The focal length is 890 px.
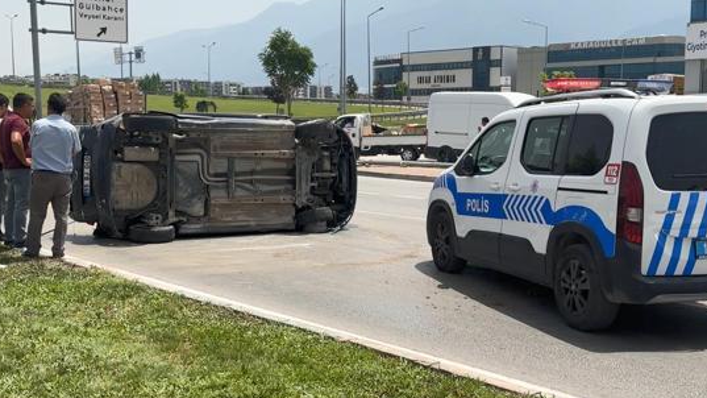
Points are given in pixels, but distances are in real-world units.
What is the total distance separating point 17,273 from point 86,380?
12.8ft

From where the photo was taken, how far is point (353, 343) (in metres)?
6.16

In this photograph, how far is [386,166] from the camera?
99.7ft

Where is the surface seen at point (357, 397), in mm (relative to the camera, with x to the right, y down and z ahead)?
(22, 1096, 4874)

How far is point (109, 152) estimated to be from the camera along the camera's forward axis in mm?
11166

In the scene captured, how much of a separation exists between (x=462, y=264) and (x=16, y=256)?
15.9 ft

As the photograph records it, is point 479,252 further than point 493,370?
Yes

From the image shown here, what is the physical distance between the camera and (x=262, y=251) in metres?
11.4

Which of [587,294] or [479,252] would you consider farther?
[479,252]

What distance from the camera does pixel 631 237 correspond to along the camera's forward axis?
6532mm

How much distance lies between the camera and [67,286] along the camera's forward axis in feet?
25.9

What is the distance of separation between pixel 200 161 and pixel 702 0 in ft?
144

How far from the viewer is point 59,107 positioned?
10.0 m

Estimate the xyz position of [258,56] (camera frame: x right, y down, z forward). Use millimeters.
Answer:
(-7269, -10962, 68968)

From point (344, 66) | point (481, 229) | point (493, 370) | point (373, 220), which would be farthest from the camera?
point (344, 66)

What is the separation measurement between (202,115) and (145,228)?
178cm

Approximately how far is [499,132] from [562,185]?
5.00 ft

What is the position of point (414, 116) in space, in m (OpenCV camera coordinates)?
(5.46, -7.39, 80.02)

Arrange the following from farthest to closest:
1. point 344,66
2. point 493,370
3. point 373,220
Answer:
point 344,66 > point 373,220 > point 493,370

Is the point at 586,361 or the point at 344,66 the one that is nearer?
the point at 586,361

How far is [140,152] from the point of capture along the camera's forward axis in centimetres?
1138

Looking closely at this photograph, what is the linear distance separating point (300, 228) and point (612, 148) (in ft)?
23.1

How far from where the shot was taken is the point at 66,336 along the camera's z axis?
20.1ft
